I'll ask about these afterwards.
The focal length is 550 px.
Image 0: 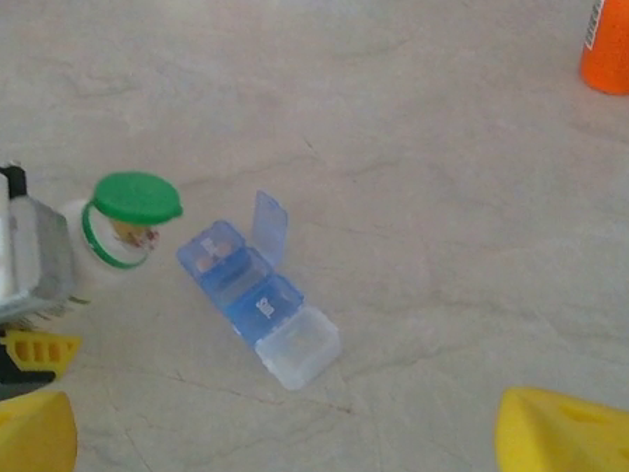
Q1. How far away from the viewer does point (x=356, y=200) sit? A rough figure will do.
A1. 37 cm.

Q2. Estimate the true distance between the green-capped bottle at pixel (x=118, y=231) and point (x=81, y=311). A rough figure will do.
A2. 14 cm.

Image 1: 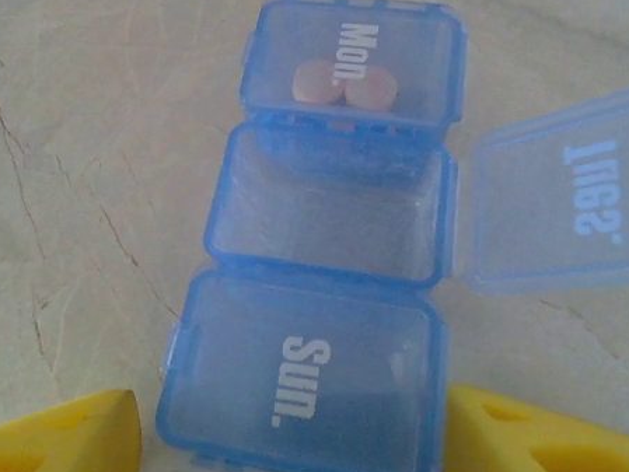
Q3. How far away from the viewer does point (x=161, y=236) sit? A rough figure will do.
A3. 11 cm.

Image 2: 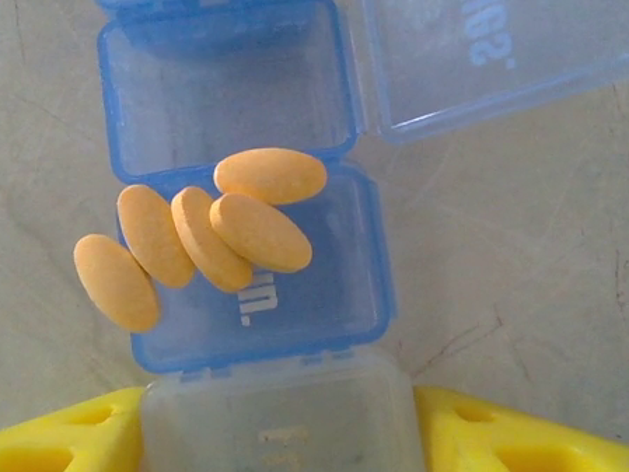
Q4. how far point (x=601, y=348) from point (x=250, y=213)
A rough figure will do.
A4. 7 cm.

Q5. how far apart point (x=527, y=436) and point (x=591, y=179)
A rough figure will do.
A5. 6 cm.

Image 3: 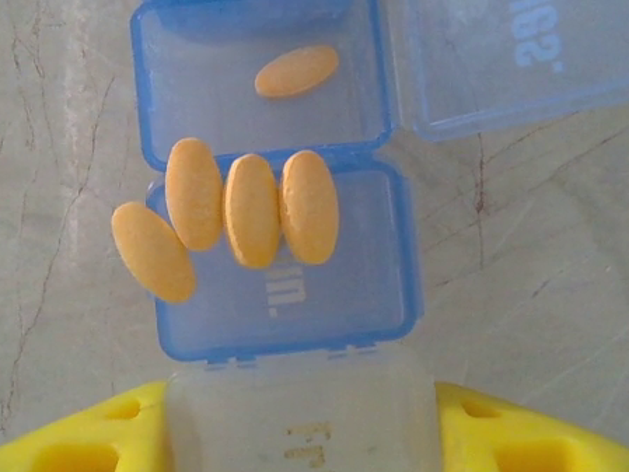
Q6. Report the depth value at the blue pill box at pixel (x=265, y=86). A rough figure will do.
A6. 9 cm.

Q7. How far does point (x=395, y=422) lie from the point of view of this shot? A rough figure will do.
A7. 8 cm.

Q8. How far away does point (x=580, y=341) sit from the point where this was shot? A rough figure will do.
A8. 13 cm.

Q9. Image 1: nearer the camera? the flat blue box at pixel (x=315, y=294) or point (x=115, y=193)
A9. The flat blue box at pixel (x=315, y=294).

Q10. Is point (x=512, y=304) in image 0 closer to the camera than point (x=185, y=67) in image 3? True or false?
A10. False.

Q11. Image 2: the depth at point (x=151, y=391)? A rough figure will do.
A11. 8 cm.

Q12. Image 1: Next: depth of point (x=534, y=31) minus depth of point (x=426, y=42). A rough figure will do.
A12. 3 cm.

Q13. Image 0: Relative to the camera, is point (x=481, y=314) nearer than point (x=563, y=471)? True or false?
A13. False.

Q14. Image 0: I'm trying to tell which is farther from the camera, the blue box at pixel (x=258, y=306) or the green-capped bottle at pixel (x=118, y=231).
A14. The blue box.

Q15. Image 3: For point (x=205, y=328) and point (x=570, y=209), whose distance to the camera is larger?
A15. Point (x=570, y=209).

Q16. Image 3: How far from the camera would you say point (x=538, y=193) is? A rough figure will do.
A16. 12 cm.

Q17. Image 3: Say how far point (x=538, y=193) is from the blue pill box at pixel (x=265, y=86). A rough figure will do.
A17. 7 cm.

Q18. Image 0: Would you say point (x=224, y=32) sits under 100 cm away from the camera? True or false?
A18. True.

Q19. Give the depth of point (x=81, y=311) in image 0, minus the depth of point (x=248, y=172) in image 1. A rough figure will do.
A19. 23 cm.

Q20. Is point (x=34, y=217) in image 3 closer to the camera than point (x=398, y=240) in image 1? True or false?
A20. False.

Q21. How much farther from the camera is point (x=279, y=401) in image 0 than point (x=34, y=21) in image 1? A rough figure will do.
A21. 16 cm.

